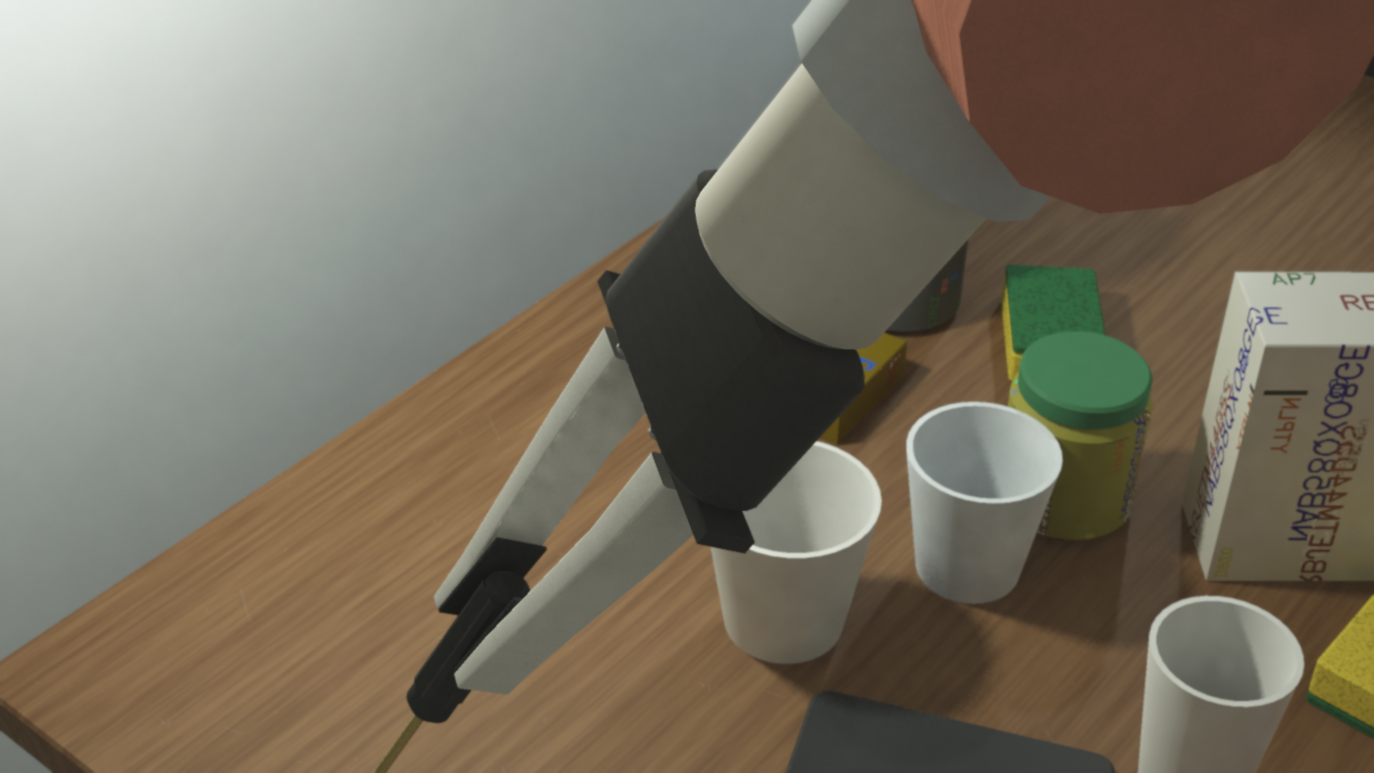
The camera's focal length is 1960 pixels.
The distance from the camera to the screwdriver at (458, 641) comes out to 632 millimetres.
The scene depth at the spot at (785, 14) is 1611 millimetres.
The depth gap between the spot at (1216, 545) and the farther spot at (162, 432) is 191 millimetres.
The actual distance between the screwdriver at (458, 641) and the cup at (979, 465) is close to 488 millimetres.
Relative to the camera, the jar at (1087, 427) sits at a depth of 1027 millimetres.
